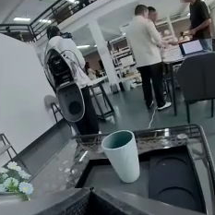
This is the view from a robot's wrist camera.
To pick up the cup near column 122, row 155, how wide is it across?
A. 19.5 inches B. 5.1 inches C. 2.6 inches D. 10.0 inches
C.

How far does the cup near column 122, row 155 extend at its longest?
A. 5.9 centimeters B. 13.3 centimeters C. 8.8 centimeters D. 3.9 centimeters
B.

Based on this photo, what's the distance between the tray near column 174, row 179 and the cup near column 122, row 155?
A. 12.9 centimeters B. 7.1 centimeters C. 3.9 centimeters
A.

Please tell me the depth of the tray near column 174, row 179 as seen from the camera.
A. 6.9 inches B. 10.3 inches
B.

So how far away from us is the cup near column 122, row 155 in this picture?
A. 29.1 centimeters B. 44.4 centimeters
A.

